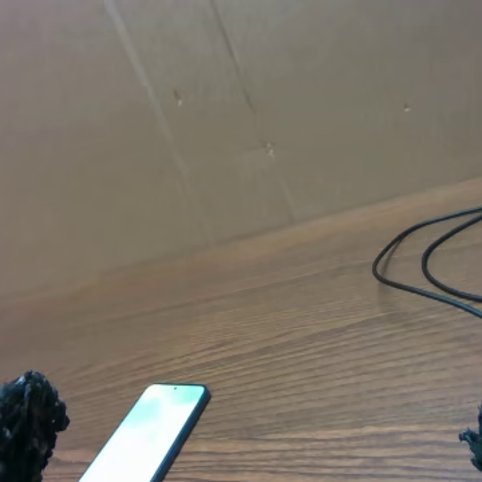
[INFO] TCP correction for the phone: Left: 11cm, down: 23cm
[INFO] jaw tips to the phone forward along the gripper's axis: 17cm
